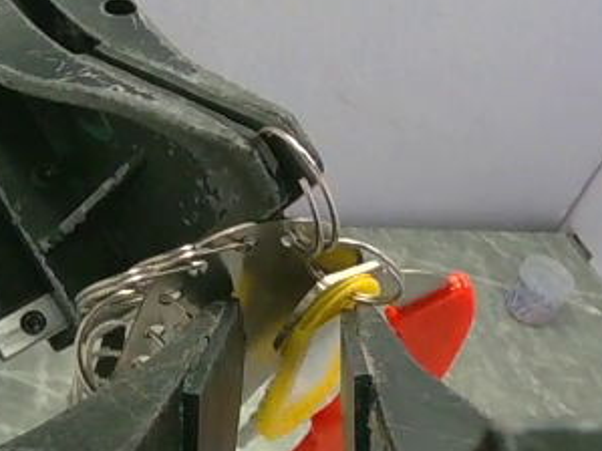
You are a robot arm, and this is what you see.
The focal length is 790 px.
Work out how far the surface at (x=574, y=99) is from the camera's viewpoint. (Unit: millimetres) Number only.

896

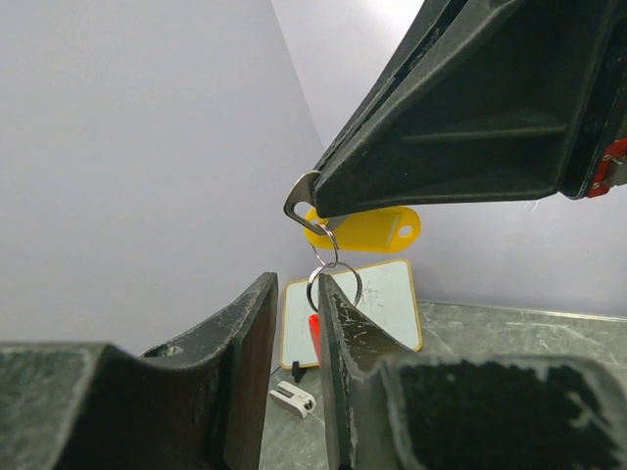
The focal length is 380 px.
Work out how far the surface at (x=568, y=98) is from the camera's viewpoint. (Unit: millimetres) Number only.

109

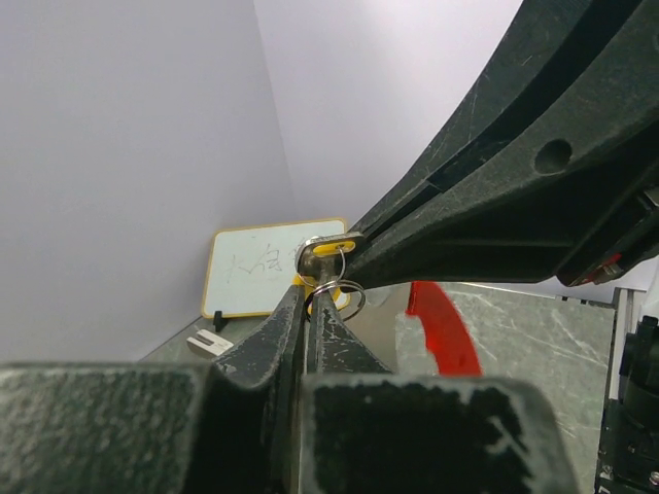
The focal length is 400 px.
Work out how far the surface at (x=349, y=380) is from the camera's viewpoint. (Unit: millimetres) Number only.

34

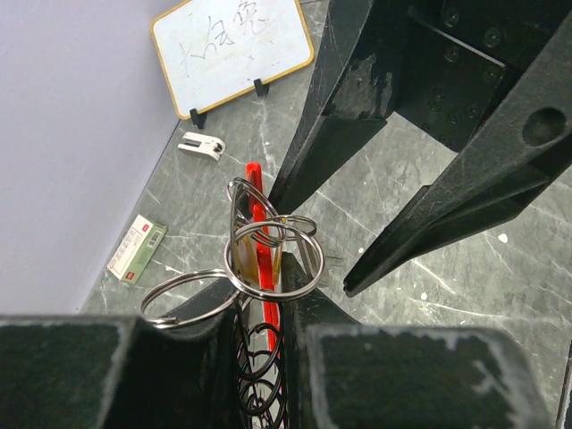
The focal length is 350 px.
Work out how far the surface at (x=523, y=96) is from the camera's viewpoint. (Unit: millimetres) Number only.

86

